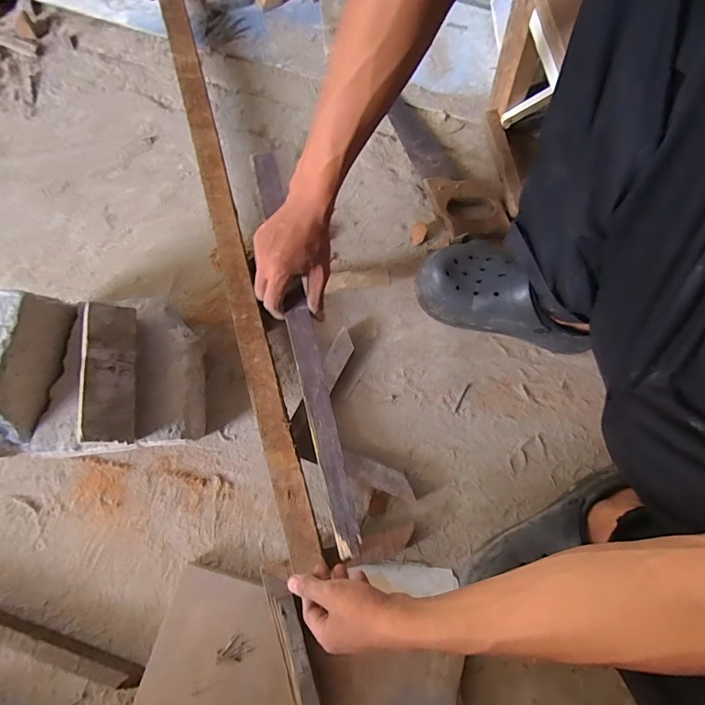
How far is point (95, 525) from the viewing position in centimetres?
54.5

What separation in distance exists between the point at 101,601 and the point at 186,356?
34.1 cm

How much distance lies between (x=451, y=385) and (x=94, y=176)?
65.3 cm

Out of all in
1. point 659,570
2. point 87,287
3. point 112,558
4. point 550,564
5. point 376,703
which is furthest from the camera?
point 87,287

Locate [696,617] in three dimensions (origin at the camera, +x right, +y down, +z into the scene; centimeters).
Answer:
(20.1, 15.5, 20.3)

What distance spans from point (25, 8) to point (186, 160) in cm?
39.6

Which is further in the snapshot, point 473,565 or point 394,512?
point 394,512

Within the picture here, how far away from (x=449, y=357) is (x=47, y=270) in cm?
62.4

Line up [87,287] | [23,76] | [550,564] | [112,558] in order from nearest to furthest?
[550,564] < [112,558] < [87,287] < [23,76]

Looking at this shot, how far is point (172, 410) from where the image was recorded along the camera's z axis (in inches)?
20.52

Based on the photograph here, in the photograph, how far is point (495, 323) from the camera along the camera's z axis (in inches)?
21.56

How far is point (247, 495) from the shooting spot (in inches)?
21.47

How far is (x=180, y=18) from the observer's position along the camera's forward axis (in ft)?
2.33

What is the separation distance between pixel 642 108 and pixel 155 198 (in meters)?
0.65

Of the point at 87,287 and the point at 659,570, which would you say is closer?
the point at 659,570

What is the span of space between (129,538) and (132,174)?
21.86 inches

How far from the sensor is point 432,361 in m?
0.58

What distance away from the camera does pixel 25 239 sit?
67.1 cm

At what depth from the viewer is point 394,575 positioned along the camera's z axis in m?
0.49

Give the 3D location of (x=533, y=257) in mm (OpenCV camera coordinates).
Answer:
(222, -113, 480)

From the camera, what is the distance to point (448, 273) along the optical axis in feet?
1.77

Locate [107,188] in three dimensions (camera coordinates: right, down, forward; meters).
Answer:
(-0.384, -0.253, 0.691)

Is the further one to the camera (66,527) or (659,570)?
(66,527)
